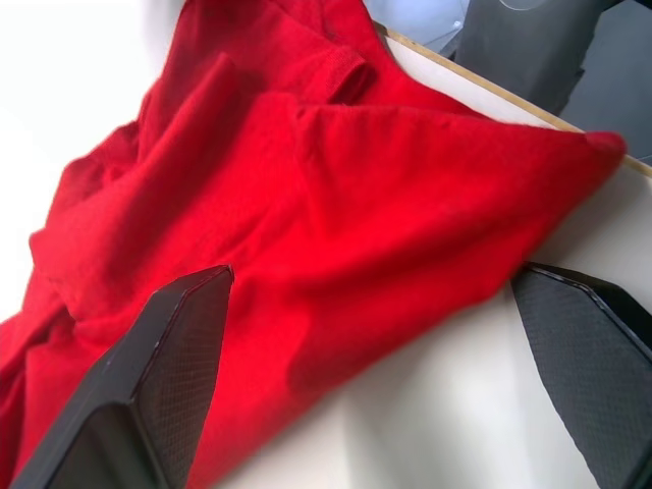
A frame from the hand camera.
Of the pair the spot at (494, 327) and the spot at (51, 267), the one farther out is the spot at (51, 267).
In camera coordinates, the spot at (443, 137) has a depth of 94 mm.
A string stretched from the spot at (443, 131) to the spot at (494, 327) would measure 49 mm.
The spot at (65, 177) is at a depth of 212 mm.
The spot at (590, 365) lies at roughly 71 mm from the camera.
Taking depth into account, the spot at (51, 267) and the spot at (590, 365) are 201 mm apart.
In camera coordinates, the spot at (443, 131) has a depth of 94 mm.
